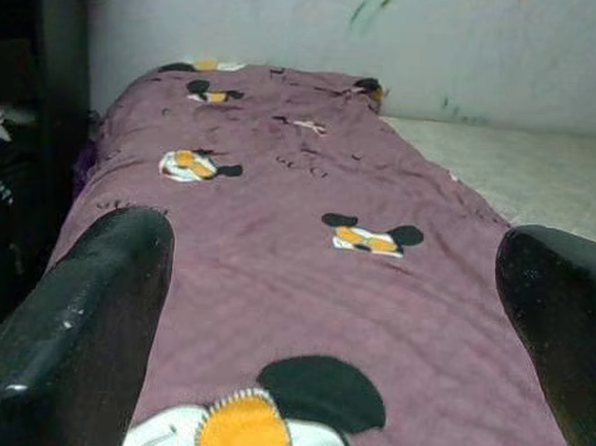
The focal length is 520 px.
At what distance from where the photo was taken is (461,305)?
56.4 centimetres

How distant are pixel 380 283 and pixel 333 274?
2.14 inches

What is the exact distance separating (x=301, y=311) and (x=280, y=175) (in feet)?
1.222

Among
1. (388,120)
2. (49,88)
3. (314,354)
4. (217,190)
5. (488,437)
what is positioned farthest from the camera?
(388,120)

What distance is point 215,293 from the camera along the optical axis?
53.9 centimetres

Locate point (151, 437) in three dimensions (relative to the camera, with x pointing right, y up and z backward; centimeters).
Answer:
(-10.2, -14.9, -36.6)

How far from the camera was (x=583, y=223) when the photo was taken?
2.971 ft

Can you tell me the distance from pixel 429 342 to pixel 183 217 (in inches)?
14.08

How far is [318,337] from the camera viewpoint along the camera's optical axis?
1.618 feet

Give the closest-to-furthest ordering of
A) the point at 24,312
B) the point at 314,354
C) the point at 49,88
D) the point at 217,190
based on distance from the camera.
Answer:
the point at 24,312 → the point at 314,354 → the point at 217,190 → the point at 49,88

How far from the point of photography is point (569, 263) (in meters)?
0.079

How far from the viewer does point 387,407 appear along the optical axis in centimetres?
42.1

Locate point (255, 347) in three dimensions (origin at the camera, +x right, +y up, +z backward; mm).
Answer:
(-38, -111, -470)

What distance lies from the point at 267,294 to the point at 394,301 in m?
0.137

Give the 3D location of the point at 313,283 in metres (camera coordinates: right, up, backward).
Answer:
(0.017, -0.066, -0.577)

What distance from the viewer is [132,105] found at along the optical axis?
3.598ft

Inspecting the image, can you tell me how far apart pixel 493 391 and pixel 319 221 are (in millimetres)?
345

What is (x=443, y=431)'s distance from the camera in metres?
0.401

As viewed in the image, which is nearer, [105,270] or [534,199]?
[105,270]

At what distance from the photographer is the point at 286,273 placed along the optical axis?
1.940 ft

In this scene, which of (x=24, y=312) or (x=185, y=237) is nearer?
(x=24, y=312)

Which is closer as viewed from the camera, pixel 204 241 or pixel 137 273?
pixel 137 273

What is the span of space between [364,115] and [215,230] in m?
0.725
